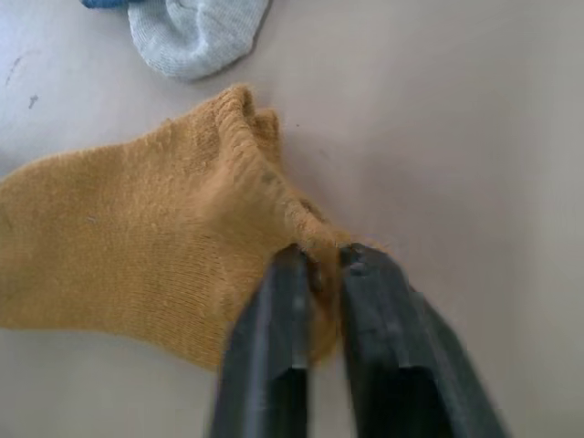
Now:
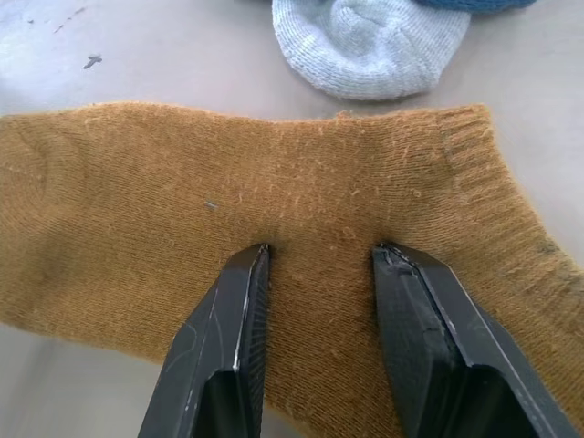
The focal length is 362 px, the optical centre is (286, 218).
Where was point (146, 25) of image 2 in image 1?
[60, 58]
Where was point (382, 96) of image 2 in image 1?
[210, 70]
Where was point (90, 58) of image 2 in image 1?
[31, 99]
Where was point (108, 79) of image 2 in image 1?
[44, 112]
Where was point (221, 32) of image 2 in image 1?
[108, 48]
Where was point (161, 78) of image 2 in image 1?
[76, 101]
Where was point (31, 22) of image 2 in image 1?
out of view
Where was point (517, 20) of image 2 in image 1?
out of view
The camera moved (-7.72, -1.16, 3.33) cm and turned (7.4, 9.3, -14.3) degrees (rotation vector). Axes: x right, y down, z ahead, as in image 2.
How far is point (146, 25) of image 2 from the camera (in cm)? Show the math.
Match in image 1: (60, 58)
Lens distortion: small
Without the rotation = (60, 58) rotated by (-7.4, -9.3, 14.3) degrees = (32, 37)
Shift in x = 32 - 146 = -114 px
Pixels from centre = 32 - 286 = -254 px
Depth = (focal length × move right - pixels from centre × move ahead) / shift = (362 × (-7.72) - (-254) × 3.33) / (-114) = (-2794.64 - (-845.82)) / (-114) = -1948.82 / (-114) = 17.1 cm
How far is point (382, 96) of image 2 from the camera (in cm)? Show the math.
Match in image 1: (210, 70)
Lens distortion: small
Without the rotation = (210, 70) rotated by (-7.4, -9.3, 14.3) degrees = (185, 96)
Shift in x = 185 - 382 = -197 px
Pixels from centre = 185 - 286 = -101 px
Depth = (focal length × move right - pixels from centre × move ahead) / shift = (362 × (-7.72) - (-101) × 3.33) / (-197) = (-2794.64 - (-336.33)) / (-197) = -2458.31 / (-197) = 12.5 cm
